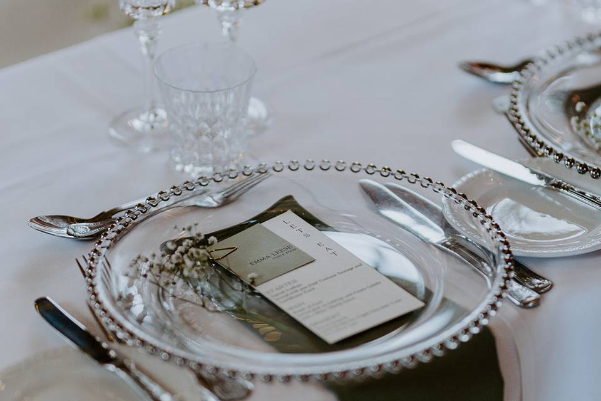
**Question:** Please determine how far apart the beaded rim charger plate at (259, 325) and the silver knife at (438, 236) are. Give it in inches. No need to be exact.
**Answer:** 6 inches

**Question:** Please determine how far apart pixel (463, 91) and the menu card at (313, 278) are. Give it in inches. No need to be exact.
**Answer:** 15 inches

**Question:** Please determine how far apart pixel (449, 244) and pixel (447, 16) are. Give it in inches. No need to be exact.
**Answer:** 20 inches

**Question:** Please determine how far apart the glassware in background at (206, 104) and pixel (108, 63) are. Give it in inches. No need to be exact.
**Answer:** 10 inches

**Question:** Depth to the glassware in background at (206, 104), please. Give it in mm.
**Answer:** 955 millimetres

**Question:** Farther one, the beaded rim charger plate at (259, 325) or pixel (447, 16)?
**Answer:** pixel (447, 16)

